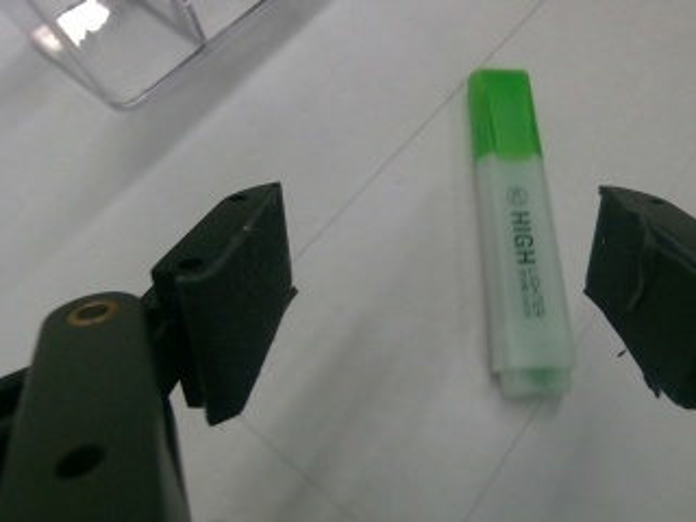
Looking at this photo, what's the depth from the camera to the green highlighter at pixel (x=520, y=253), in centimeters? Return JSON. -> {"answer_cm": 15}
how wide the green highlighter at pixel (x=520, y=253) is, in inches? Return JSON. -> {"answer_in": 1}
